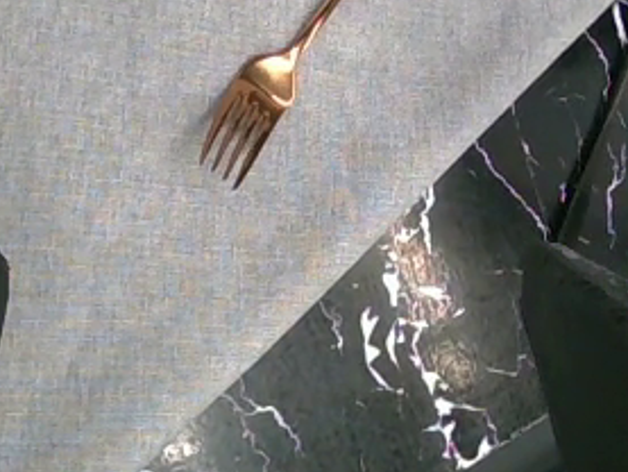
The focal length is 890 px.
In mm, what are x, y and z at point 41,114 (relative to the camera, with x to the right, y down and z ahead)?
(-95, -42, 302)

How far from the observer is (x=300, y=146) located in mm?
347

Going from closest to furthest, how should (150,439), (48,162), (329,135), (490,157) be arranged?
(48,162) → (150,439) → (329,135) → (490,157)

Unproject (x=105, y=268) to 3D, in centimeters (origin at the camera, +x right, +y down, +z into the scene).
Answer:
(-7.4, 1.1, 31.6)

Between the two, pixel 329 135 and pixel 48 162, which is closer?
pixel 48 162

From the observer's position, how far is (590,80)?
41.6 cm

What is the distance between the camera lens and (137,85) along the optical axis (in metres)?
0.32

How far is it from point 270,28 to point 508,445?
213 mm

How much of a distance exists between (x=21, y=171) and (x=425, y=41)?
0.17 metres

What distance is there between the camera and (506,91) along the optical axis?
38.8 cm

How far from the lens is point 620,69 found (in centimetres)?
42.4

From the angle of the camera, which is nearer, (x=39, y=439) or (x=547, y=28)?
(x=39, y=439)

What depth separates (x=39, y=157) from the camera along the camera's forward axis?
0.30 m

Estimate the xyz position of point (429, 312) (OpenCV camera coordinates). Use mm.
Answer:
(49, 31, 382)

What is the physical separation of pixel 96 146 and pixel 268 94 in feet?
0.23

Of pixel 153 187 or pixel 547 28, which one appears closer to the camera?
pixel 153 187

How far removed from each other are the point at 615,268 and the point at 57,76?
0.900ft

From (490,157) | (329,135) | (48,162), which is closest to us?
(48,162)

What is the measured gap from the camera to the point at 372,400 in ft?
1.22

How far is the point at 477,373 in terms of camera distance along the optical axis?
396mm

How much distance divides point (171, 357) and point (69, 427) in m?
0.04

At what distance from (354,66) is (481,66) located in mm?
62

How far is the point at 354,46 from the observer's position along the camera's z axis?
14.00 inches
